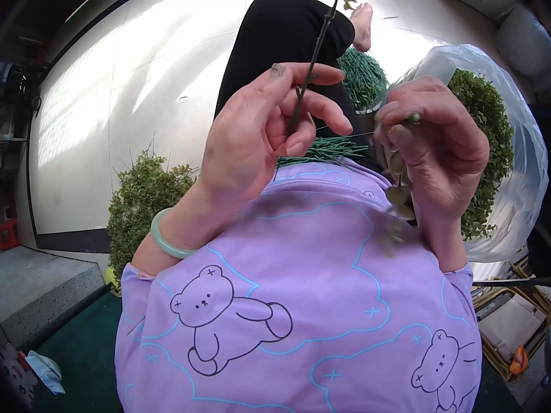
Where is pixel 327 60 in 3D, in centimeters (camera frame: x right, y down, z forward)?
(7.2, -20.5, 23.9)

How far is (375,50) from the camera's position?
0.62 metres

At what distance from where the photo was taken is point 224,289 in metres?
0.16

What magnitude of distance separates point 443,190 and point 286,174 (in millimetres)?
197

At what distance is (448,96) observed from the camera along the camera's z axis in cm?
6.9

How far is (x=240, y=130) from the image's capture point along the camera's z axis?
0.11 m

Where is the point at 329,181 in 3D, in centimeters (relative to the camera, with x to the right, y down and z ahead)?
(7.1, -3.3, 27.2)

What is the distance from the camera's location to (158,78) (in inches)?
28.57

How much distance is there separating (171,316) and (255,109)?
17.6cm

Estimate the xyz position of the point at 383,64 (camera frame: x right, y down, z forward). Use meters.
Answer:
(0.391, -0.517, 0.567)

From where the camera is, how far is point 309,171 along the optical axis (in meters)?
0.28

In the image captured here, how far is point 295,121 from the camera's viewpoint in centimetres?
15.4

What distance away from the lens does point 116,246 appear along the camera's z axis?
0.69 metres

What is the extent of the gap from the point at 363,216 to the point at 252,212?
0.12 meters

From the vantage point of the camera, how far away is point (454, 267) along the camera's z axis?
0.20m

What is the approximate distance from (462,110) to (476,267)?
50.86 inches
